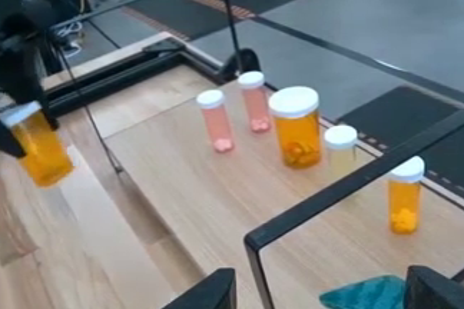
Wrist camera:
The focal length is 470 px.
Question: Reading the picture as a north-up map, is the small orange bottle at x=403, y=193 further south than the large orange bottle at x=295, y=126?
Answer: yes

Question: To drag the small orange bottle at x=403, y=193 away from the large orange bottle at x=295, y=126, should I pull it rightward in the picture?
Answer: yes

Question: Which side edge, right or left, would the pale bottle at x=341, y=145 leave the frame through if it took the longest horizontal path out?
Answer: left

Question: If the image is revealed gradually from the bottom up, which of the small orange bottle at x=403, y=193 or the pale bottle at x=341, y=145 appears last?
Answer: the pale bottle

Question: From the camera's viewpoint, on which side of the small orange bottle at x=403, y=193 is the large orange bottle at x=295, y=126 not located: right or left?
Answer: right

